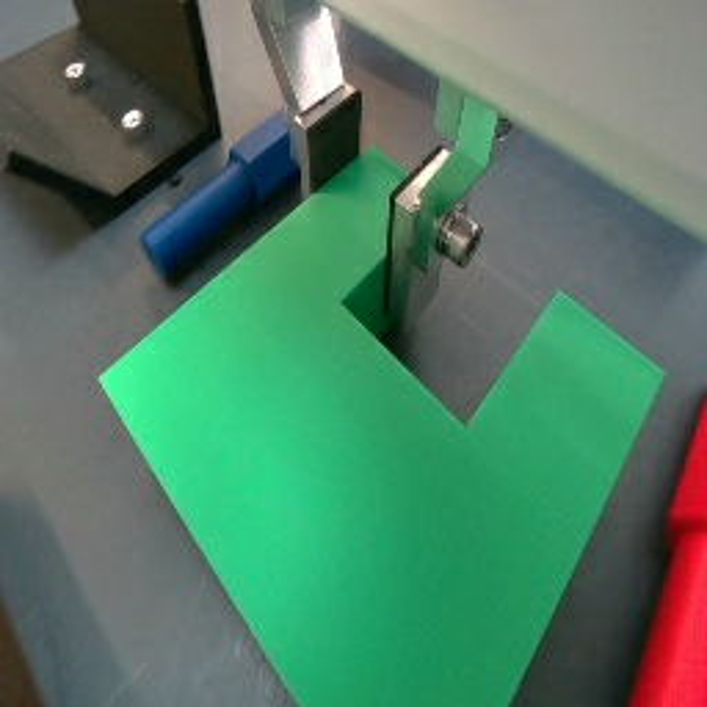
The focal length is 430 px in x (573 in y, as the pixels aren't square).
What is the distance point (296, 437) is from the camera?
10.9cm

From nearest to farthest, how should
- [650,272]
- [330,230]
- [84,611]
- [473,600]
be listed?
[473,600] → [84,611] → [330,230] → [650,272]

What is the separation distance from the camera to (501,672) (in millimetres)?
87

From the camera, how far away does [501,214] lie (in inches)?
7.35

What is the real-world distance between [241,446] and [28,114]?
18.0 centimetres

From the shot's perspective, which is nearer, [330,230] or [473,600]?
[473,600]

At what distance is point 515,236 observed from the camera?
0.181 meters

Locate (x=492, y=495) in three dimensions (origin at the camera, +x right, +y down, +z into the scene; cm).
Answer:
(3.5, 2.5, 10.2)

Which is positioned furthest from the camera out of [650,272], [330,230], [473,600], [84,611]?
[650,272]

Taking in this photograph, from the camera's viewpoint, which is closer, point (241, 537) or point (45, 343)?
point (241, 537)

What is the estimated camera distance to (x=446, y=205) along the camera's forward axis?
12.0 cm

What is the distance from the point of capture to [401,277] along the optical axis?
0.447ft

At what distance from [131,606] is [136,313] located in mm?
80

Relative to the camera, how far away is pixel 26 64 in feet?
0.745

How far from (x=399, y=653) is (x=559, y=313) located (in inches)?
3.38

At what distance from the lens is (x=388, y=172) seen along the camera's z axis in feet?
0.512

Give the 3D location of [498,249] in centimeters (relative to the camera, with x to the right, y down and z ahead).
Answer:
(6.3, -3.2, 17.7)

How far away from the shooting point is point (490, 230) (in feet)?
0.598

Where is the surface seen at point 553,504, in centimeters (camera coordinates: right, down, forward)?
(4.9, 2.7, 10.2)

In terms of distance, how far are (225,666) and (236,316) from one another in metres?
0.071

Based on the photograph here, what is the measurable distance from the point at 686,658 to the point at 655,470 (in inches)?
1.93

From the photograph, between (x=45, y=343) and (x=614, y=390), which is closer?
(x=614, y=390)

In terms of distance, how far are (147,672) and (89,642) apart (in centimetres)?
1.8
